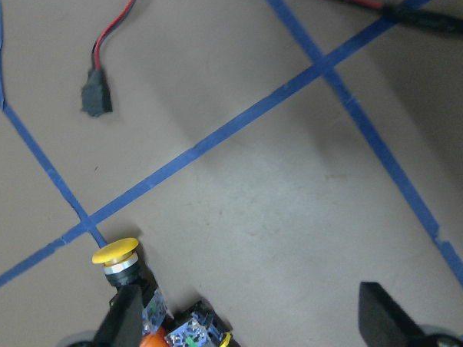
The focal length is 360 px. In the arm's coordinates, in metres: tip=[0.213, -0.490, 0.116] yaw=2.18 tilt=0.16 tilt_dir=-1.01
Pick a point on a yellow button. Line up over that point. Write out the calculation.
Yellow button: at (119, 250)
Spot straight below the gripper: (261, 217)
Gap right in the image ~ -0.112 m
Gap up in the image ~ -0.023 m
Image right, in the arm's axes = (cos(yaw), sin(yaw)) = (cos(2.18), sin(2.18)) = (-0.572, 0.820)
Image up, in the arm's axes = (-sin(yaw), cos(yaw)) = (-0.820, -0.572)
Move = gap right * image right + gap up * image up = -0.112 * (-0.572, 0.820) + (-0.023) * (-0.820, -0.572) = (0.083, -0.079) m
Target = tip + move = (0.213, -0.490) + (0.083, -0.079) = (0.296, -0.569) m
Distance to move = sqrt(0.083**2 + (-0.079)**2) = 0.115 m
Lined up before the move (within 0.02 m)? 0.115 >= 0.02, so no
